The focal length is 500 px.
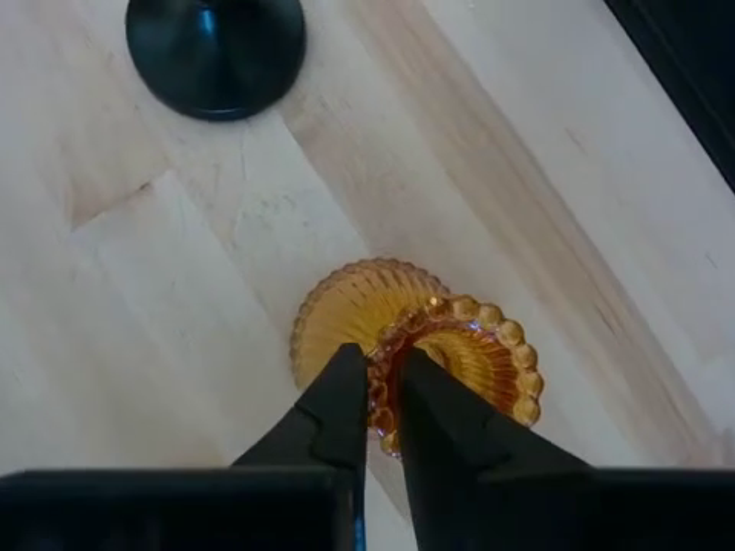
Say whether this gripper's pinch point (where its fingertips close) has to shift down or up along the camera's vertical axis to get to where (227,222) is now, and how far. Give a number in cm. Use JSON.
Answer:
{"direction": "up", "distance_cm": 4.1}

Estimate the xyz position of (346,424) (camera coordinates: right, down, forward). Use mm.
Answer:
(-3, 21, 69)

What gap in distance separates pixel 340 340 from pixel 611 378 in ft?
0.390

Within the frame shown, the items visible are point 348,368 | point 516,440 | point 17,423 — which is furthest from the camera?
point 17,423

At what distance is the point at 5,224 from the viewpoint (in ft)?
0.589

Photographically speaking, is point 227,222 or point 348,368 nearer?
point 348,368

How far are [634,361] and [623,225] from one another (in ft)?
0.184

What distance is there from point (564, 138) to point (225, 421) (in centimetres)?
17.8

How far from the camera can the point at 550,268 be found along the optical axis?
8.12 inches

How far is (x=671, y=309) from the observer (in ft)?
0.696

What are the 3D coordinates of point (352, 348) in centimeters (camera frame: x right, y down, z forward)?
(-0.3, 1.6, 10.6)

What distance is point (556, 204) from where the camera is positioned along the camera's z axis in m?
0.208

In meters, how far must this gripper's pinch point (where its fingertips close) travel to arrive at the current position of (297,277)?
0.091

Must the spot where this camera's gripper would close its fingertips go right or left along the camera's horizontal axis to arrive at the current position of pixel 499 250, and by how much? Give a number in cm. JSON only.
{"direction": "right", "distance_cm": 5.0}

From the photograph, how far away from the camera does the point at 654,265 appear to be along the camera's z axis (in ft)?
0.696

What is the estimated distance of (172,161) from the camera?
18.9 centimetres

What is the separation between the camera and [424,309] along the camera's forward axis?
105 millimetres

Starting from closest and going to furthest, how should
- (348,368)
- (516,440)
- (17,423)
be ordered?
(516,440)
(348,368)
(17,423)

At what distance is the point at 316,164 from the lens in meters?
0.196

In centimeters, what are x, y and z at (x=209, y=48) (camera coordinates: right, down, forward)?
(-5.8, -8.3, 17.8)

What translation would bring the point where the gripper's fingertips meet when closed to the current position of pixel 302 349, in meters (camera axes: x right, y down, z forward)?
(-0.027, 0.008, 0.075)

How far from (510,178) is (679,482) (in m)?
0.182

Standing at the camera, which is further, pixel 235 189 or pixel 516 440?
pixel 235 189

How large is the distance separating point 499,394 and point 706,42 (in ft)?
0.671

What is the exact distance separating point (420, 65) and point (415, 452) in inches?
6.60

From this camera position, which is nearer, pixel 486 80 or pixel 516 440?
pixel 516 440

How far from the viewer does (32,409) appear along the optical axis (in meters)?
0.177
